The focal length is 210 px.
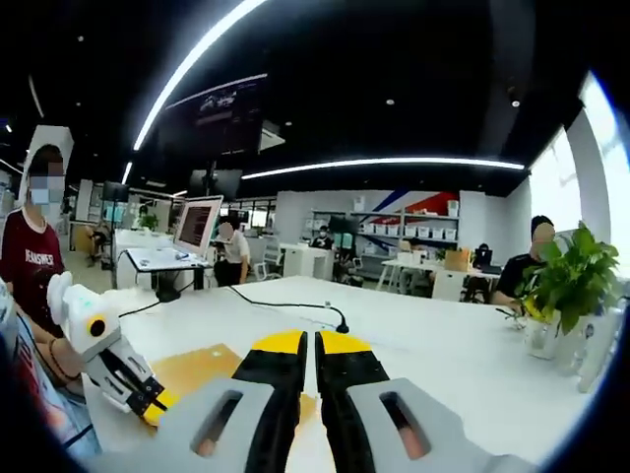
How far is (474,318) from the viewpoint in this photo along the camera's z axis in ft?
1.89

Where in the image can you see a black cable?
[295, 304]

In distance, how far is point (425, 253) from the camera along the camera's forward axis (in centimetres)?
270.0

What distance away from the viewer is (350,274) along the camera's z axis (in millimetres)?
4446

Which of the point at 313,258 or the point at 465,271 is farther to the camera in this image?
the point at 313,258

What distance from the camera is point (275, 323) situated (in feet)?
1.76

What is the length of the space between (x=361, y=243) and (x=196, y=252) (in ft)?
15.99

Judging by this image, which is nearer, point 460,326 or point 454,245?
point 460,326

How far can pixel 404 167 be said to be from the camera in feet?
13.70

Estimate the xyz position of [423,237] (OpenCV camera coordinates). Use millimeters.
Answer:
(2585, 43, 4344)

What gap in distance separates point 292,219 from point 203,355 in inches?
221.27

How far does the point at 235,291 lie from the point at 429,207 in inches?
194.13

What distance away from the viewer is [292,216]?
5852mm

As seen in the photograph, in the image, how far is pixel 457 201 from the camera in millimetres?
4015

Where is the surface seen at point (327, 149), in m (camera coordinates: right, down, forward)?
(0.294, -1.715, 3.856)

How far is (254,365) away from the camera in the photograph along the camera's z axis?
0.07m

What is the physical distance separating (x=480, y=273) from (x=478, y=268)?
0.44 m

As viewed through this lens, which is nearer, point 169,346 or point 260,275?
point 169,346
